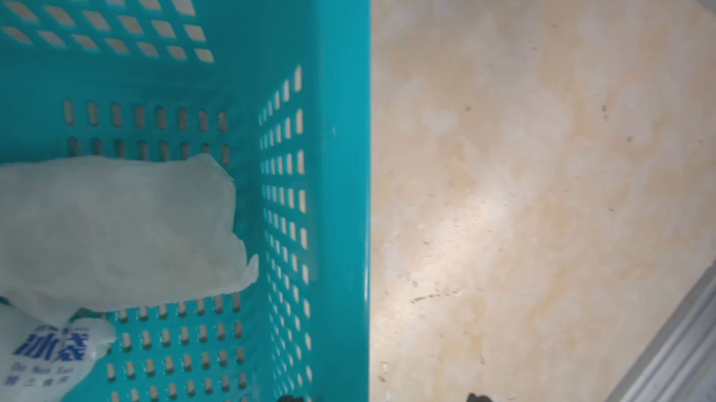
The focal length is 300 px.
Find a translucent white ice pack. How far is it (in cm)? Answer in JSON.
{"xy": [98, 228], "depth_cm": 11.8}
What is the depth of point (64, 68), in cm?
12.0
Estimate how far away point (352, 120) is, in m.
0.07
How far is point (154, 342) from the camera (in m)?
0.15
